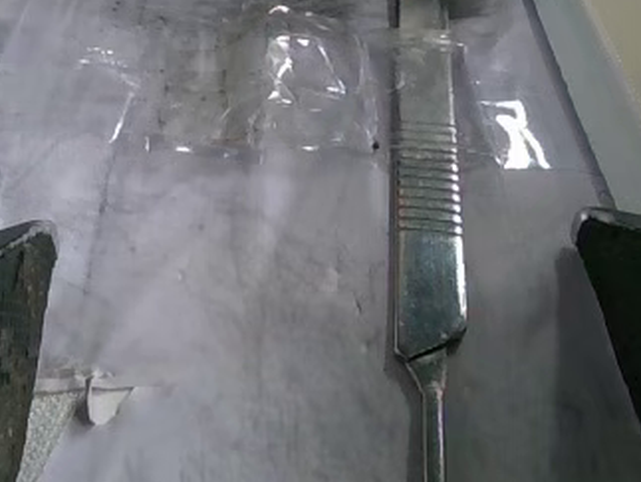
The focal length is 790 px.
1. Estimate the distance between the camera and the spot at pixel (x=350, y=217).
4 in
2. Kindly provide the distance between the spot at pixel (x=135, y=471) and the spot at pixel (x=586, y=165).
3 in
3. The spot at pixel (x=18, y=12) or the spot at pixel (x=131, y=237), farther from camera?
The spot at pixel (x=18, y=12)
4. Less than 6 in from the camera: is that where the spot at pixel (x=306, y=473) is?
Yes
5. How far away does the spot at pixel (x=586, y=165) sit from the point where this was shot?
5 in
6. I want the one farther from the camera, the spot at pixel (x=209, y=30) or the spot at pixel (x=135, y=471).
The spot at pixel (x=209, y=30)
